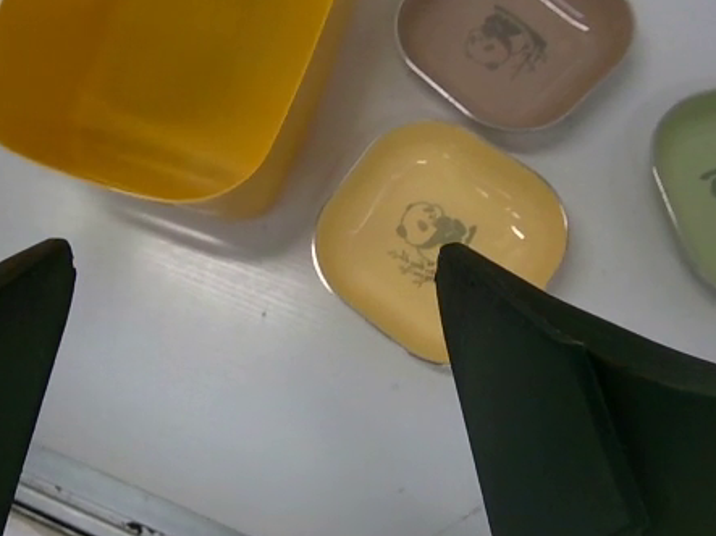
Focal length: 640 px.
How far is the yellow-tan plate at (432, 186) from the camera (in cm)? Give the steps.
Physical size ≈ 14.3 cm
Edge pixels: (376, 324), (504, 154)
Size in pixels = √((504 - 376)² + (324 - 154)²) = 213 px
Depth = focal length · physical size / size in pixels = 640 · 14.3 / 213 = 43.0 cm
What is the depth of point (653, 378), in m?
0.070
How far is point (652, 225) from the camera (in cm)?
42.3
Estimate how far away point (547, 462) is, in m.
0.088
